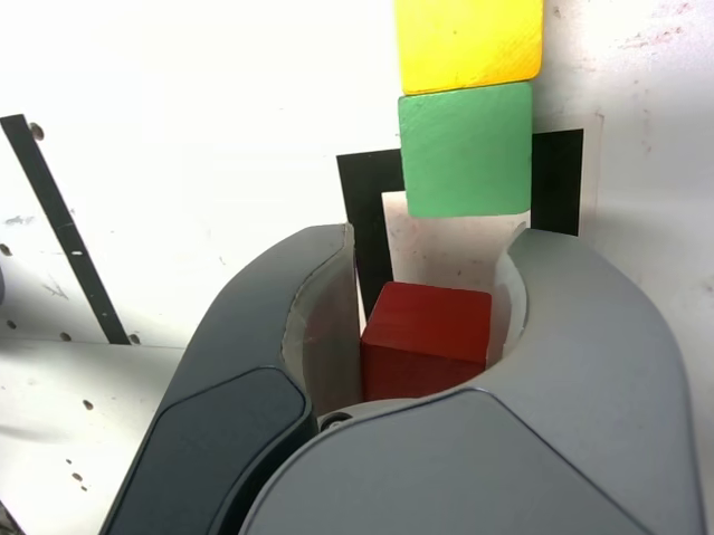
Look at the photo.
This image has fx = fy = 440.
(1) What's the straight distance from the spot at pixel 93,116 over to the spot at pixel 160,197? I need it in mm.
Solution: Approx. 50 millimetres
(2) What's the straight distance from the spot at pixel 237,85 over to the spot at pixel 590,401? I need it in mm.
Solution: Approx. 183 millimetres
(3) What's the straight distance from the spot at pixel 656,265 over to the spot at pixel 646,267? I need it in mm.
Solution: Approx. 4 millimetres
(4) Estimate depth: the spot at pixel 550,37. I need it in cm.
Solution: Approx. 15.1 centimetres
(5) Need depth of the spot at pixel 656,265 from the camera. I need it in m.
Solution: Approx. 0.174 metres
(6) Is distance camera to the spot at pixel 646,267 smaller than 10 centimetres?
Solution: No
